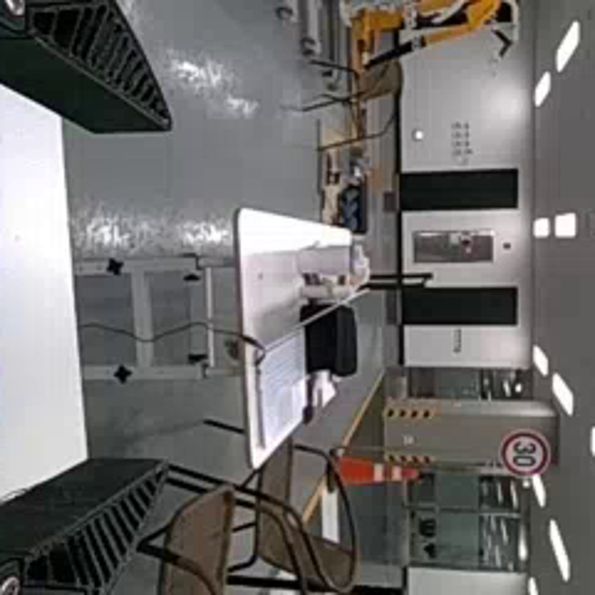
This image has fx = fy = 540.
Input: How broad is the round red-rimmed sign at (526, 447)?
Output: Roughly 0.431 m.
